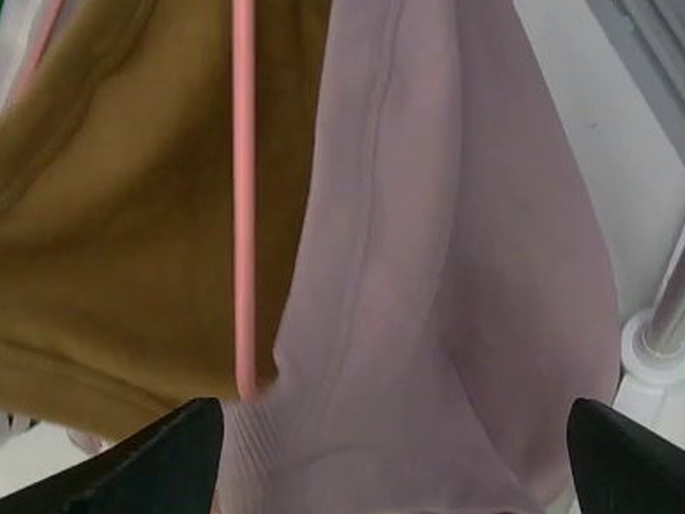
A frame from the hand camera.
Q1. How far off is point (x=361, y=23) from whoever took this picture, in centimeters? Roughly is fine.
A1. Roughly 23 cm from the viewpoint.

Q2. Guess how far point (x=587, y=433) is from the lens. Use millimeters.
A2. Approximately 129 mm.

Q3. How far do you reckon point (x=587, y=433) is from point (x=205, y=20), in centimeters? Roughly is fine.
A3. Around 23 cm, point to point.

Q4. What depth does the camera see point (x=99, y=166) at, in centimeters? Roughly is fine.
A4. I'd say 26 cm.

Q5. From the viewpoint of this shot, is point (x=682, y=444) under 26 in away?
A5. yes

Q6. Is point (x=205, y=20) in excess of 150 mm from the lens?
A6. yes

